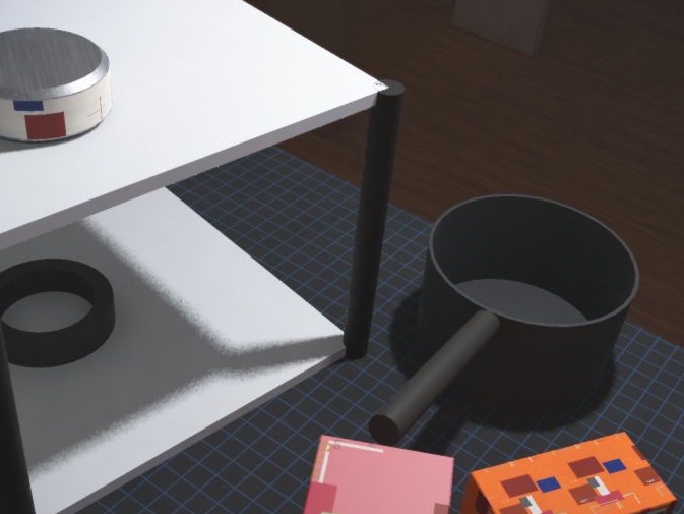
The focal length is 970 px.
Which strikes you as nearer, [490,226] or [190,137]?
[190,137]

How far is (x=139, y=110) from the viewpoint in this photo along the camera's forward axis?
60.4 cm

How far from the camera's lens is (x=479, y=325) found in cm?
69.7

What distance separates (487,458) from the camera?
728 mm

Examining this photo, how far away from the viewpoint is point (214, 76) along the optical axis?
64.6 cm

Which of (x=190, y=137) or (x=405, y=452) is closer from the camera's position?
(x=405, y=452)

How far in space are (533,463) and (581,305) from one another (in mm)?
266

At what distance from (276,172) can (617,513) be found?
53.2 centimetres

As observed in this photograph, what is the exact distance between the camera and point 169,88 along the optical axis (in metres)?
0.63

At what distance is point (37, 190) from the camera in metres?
0.53

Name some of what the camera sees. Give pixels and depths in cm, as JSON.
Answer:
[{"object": "pot", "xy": [519, 280], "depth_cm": 89.2}, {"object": "can", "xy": [35, 84], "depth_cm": 54.8}]

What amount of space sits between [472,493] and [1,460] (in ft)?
0.95

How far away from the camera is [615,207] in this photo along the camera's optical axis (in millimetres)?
2658

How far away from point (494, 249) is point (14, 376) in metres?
0.42

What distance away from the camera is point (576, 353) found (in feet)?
2.41

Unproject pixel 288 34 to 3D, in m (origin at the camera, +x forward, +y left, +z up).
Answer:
(0.706, 0.039, 0.161)

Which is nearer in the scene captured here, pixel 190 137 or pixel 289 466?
pixel 190 137

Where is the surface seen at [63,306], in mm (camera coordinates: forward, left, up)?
(805, 230, -41)
